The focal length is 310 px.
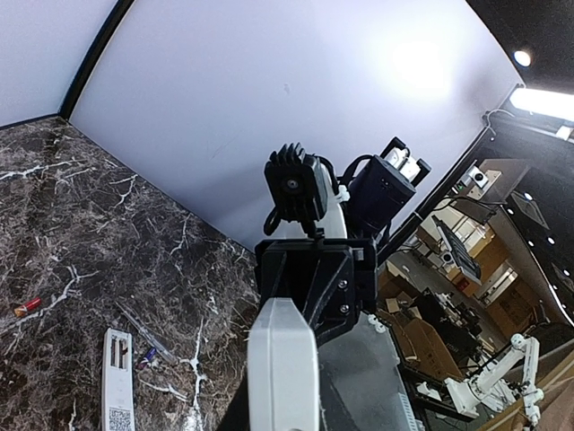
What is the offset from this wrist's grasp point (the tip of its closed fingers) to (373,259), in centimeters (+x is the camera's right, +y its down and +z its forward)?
(7.1, -2.0, 13.9)

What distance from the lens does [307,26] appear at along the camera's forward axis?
65.6 cm

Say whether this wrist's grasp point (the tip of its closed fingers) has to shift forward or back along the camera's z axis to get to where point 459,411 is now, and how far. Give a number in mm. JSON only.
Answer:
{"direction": "back", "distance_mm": 35}

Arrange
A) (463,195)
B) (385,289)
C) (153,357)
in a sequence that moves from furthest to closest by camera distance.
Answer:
(385,289)
(463,195)
(153,357)

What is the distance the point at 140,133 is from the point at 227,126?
0.247 meters

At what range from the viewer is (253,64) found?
0.697 meters

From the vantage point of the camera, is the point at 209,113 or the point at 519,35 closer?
the point at 209,113

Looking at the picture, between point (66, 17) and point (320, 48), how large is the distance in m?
0.611

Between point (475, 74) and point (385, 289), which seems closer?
point (475, 74)

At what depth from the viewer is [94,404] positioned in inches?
10.46

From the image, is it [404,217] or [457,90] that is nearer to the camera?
[457,90]

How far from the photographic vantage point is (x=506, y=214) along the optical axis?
535.2cm

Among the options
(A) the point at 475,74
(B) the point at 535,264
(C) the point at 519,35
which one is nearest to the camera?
(A) the point at 475,74

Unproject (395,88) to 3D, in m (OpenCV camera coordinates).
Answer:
(0.298, -0.330, 0.709)

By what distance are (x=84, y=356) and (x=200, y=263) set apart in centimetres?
34.6

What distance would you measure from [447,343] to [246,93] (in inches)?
139.67

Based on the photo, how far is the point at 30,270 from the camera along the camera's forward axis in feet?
1.083

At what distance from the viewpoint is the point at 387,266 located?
356.2 centimetres

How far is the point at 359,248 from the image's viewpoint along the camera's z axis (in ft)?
0.782

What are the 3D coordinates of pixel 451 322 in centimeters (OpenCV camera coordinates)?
(194.6, 119.6, 296.9)

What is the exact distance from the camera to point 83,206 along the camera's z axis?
0.505 metres

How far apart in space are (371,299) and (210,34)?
2.355 feet

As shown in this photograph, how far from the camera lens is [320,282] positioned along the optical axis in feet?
0.651

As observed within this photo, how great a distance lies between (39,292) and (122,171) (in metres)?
0.428

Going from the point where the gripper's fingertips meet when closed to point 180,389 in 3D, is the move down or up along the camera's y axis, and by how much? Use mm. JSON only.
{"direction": "down", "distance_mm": 185}

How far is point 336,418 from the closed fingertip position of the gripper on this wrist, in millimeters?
28

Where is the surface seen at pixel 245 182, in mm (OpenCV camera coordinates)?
(-91, -91, 816)
